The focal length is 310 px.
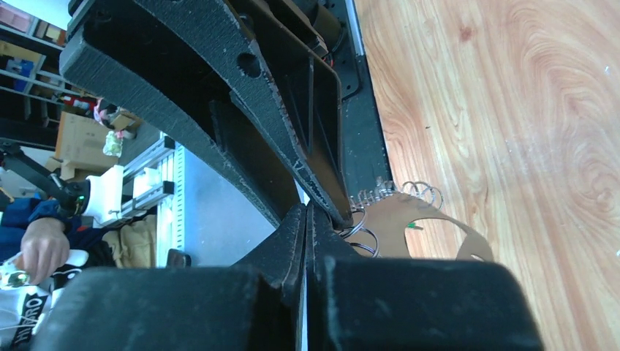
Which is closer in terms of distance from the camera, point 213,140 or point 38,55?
point 213,140

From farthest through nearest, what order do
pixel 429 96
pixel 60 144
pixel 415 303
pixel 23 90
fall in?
pixel 23 90
pixel 60 144
pixel 429 96
pixel 415 303

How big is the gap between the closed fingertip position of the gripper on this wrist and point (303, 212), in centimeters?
2.3

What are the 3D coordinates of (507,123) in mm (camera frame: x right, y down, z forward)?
(188, -47, 292)

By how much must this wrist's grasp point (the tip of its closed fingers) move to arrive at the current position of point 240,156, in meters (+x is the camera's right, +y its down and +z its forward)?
(-0.024, -0.026, -0.006)

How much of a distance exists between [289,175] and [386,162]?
0.227 meters

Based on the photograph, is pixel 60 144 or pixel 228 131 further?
pixel 60 144

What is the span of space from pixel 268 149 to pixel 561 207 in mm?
251

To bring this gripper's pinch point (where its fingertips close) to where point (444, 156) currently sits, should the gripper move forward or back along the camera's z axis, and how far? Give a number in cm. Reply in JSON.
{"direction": "forward", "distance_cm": 17.6}

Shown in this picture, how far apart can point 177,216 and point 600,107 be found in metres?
0.687

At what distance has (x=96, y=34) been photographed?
0.111 m

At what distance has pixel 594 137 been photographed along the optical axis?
0.817 ft

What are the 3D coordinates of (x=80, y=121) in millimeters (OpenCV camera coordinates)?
(-2577, -598, 3530)

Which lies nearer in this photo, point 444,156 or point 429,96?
point 444,156

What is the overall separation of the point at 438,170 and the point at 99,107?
3.637 metres

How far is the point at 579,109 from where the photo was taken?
0.258 meters

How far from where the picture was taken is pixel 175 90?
129 mm

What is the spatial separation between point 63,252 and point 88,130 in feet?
11.377

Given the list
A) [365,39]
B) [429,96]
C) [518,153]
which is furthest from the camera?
[365,39]

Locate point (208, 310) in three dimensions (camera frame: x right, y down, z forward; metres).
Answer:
(-0.010, 0.014, 0.032)

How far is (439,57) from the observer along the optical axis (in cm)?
34.6

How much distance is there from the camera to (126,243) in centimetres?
91.3

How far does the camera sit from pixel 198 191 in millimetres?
638

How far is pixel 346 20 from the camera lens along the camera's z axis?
1.436ft

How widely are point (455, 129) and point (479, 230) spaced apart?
0.104 m

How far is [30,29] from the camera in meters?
3.460

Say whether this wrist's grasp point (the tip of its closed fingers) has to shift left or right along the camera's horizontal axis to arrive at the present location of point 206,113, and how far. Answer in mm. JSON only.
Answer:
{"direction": "left", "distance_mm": 38}
